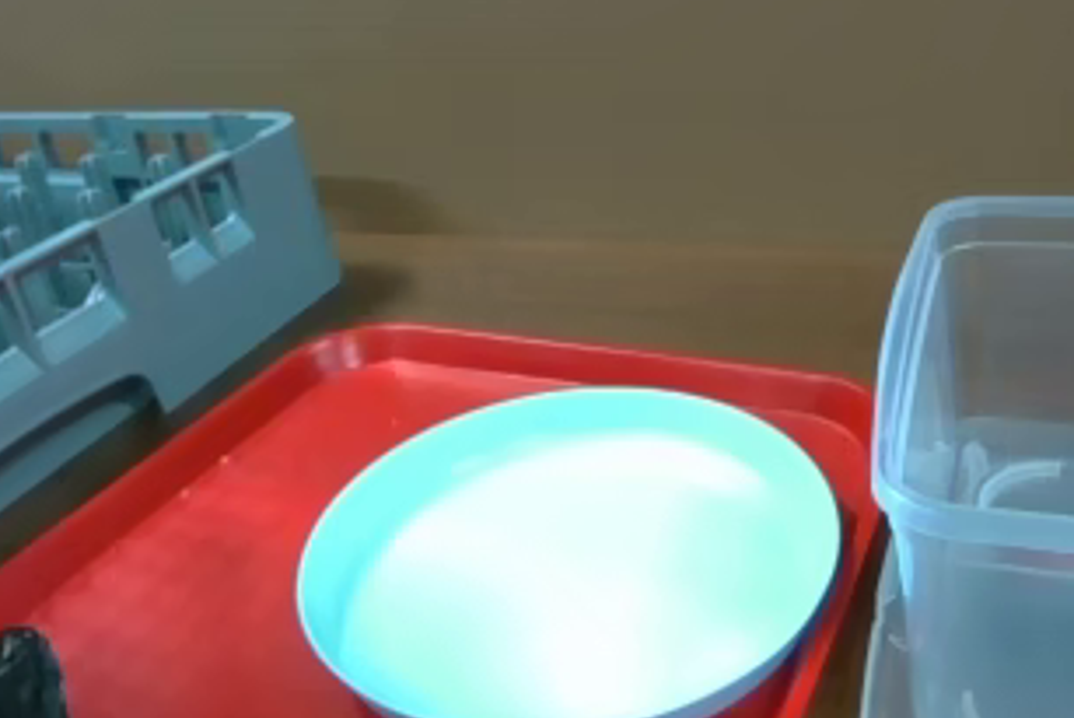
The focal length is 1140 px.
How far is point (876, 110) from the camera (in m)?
0.586
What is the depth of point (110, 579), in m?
0.427
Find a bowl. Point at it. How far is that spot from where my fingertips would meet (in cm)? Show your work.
Where the fingertips would meet: pixel (606, 686), depth ≈ 9.5 cm
Bowl: pixel (568, 565), depth ≈ 39.9 cm
Ahead = object depth − fingertip depth = 39.9 − 9.5 = 30.4 cm
Right of the fingertips ≈ -1.4 cm
Down from the fingertips ≈ 6.9 cm
Distance = √(ahead² + right² + down²) = √(30.4² + (-1.4)² + 6.9²) = 31.2 cm
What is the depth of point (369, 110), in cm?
69.2
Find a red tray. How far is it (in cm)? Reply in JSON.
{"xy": [148, 583], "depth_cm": 42.2}
